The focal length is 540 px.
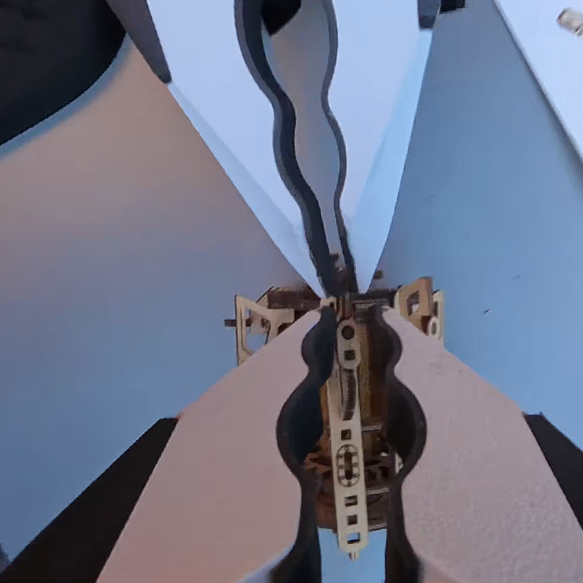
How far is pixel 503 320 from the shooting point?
22.3 centimetres

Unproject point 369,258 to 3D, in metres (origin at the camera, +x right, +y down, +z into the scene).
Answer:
(0.021, -0.008, 0.143)

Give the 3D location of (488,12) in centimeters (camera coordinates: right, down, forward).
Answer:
(8.1, -11.0, 22.4)

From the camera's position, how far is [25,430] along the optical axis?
282 mm

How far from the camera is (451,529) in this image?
6.9 centimetres

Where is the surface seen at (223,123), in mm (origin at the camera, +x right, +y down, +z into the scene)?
(-15, -38, 138)

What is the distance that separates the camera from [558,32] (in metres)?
0.22

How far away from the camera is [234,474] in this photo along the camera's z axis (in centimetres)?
8.3

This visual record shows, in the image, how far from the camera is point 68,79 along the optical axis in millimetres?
259

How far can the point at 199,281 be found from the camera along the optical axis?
0.26m

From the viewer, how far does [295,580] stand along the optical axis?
68 millimetres

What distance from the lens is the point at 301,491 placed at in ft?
0.26
